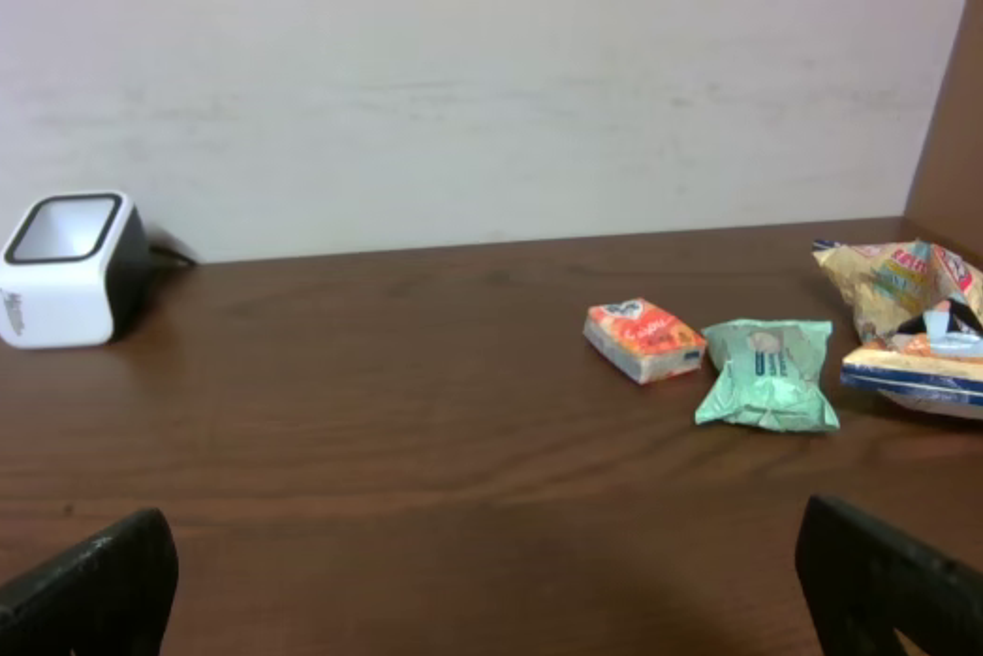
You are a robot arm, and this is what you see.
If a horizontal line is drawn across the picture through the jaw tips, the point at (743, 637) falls below it.
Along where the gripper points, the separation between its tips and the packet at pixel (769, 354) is 10.7 in.
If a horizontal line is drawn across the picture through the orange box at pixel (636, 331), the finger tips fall below it.
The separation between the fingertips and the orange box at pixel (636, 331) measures 14.0 in.
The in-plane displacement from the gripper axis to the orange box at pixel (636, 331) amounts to 4.4 in to the right and 4.1 in down.
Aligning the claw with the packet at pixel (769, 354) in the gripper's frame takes 7.2 in to the right and 3.8 in down.
